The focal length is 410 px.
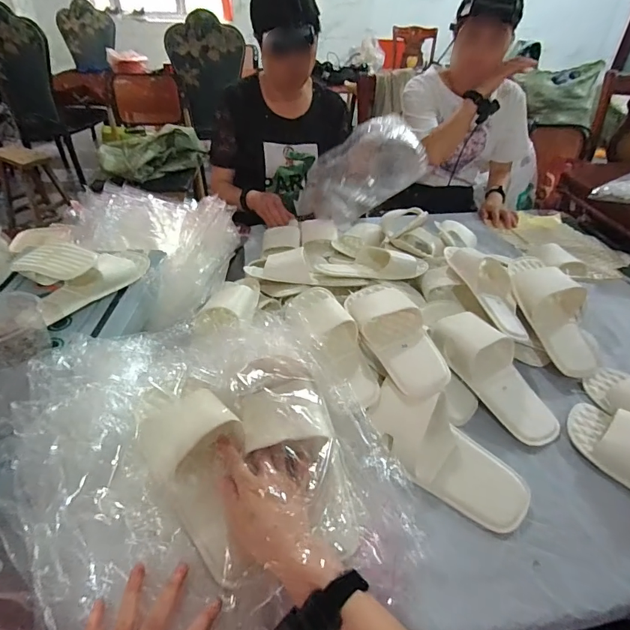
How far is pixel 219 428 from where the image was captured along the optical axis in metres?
0.484

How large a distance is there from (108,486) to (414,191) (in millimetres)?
1174

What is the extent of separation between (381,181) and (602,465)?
2.074 feet

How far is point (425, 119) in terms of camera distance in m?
1.090

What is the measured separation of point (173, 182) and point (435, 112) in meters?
1.241

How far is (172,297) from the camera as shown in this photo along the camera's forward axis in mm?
747

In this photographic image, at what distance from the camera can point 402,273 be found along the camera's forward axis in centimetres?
75.6

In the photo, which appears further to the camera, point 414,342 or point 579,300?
point 579,300

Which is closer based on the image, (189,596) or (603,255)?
(189,596)

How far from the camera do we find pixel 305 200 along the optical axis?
46.69 inches

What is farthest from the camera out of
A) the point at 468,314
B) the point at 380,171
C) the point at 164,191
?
the point at 164,191

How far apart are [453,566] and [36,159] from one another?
233.4 cm

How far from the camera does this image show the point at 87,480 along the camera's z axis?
448 millimetres

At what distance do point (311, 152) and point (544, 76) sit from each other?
1.896 metres

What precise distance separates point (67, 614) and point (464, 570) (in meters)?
0.417

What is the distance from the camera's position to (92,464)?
46.1 centimetres

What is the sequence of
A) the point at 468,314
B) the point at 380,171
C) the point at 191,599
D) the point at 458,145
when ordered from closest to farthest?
the point at 191,599 < the point at 468,314 < the point at 380,171 < the point at 458,145

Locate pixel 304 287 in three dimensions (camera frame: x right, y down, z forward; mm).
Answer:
(-18, -49, 717)

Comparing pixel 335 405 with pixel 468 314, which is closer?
pixel 335 405

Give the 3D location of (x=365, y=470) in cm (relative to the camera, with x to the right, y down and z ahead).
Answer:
(6.1, 19.0, 49.9)

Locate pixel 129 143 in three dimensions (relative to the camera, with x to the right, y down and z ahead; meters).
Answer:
(-0.815, -0.755, 1.804)

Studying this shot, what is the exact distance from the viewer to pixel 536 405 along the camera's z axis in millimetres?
607

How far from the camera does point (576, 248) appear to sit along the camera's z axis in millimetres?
951
